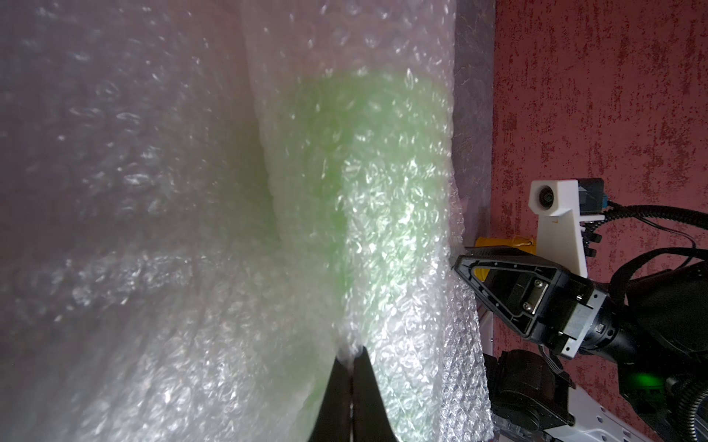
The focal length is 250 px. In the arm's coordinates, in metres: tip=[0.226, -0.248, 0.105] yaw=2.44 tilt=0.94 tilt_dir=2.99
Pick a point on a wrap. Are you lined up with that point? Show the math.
Wrap: at (351, 350)
Going straight down, the gripper lands at: (258, 311)
Error right in the picture ≈ -0.008 m, ignoring height (the point only appears right of the landing spot because of the viewpoint)
Error up in the picture ≈ 0.009 m, ignoring height (the point only appears below the landing spot because of the viewpoint)
Picture right, in the arm's axes = (cos(yaw), sin(yaw)) = (cos(2.44), sin(2.44)) = (-0.764, 0.645)
Picture up, in the arm's axes = (-sin(yaw), cos(yaw)) = (-0.645, -0.764)
Move = error right × picture right + error up × picture up = -0.008 × (-0.764, 0.645) + 0.009 × (-0.645, -0.764) = (0.000, -0.012) m
Goal = tip + move = (0.226, -0.248) + (0.000, -0.012) = (0.226, -0.260) m
Length of the move = √(0.000² + (-0.012)²) = 0.012 m
Lined up (within 0.02 m)? 0.012 < 0.02, so yes
